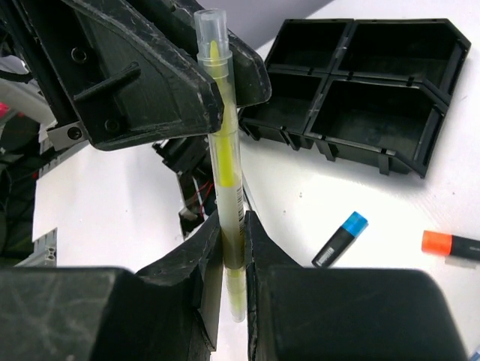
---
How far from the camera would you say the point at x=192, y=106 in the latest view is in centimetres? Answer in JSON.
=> {"answer_cm": 8.6}
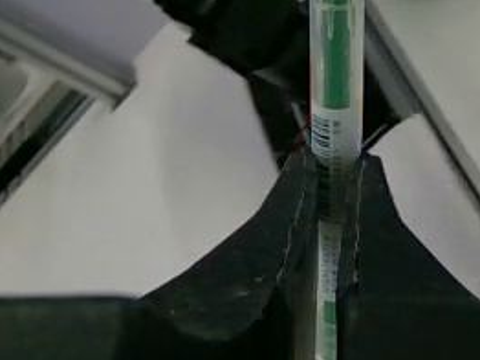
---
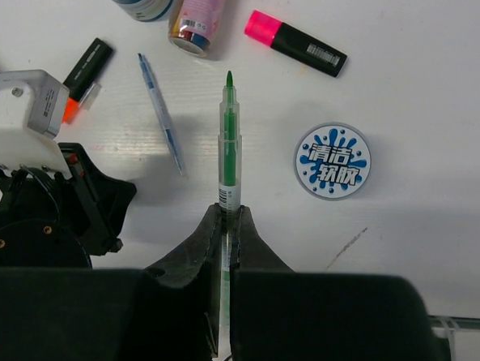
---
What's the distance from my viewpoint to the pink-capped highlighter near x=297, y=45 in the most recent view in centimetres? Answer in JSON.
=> {"answer_cm": 30.6}
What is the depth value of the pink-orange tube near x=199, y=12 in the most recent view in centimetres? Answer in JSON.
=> {"answer_cm": 29.4}
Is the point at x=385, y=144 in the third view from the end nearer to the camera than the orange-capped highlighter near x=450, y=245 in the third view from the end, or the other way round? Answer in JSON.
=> {"answer": "orange-capped highlighter near x=450, y=245 in the third view from the end"}
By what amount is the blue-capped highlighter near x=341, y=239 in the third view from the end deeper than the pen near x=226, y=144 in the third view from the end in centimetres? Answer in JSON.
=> {"answer_cm": 34.4}
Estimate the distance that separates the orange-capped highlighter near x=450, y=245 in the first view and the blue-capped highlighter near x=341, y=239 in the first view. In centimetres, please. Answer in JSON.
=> {"answer_cm": 13.8}
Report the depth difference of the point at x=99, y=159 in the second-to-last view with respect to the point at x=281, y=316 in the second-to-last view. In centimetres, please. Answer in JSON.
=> {"answer_cm": 77.5}
